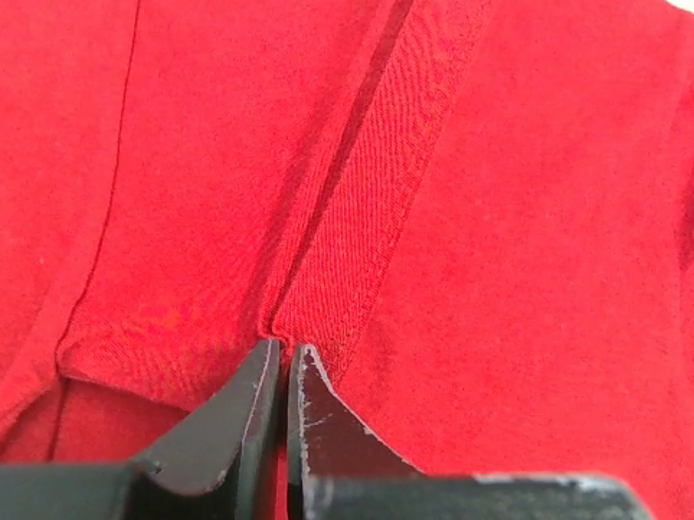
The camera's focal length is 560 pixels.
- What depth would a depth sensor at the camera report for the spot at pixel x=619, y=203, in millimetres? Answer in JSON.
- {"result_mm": 248}
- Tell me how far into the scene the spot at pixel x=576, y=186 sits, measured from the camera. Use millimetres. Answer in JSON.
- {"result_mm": 244}
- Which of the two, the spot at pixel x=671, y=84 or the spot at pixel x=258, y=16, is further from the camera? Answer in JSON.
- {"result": "spot at pixel x=671, y=84"}
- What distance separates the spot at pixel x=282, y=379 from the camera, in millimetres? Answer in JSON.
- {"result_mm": 123}
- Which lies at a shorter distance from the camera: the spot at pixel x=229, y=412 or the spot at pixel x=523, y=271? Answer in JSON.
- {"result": "spot at pixel x=229, y=412"}
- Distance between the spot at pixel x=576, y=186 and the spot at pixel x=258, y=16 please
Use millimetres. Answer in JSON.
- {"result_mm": 149}
